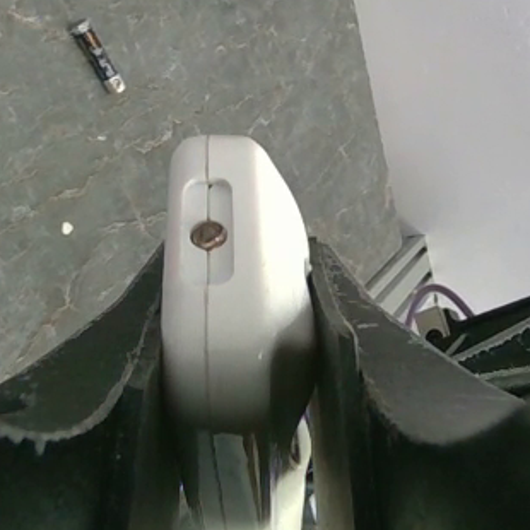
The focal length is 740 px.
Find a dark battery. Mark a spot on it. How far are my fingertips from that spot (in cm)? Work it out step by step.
Where the fingertips would meet: at (248, 263), depth ≈ 14.9 cm
Dark battery: at (84, 33), depth ≈ 37.7 cm
Ahead = object depth - fingertip depth = 37.7 - 14.9 = 22.8 cm
Right of the fingertips ≈ -8.7 cm
Down from the fingertips ≈ -8.8 cm
Total distance = sqrt(ahead^2 + right^2 + down^2) = sqrt(22.8^2 + (-8.7)^2 + (-8.8)^2) = 25.9 cm
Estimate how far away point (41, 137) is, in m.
0.35
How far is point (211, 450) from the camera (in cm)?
10.1
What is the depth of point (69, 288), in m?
0.35
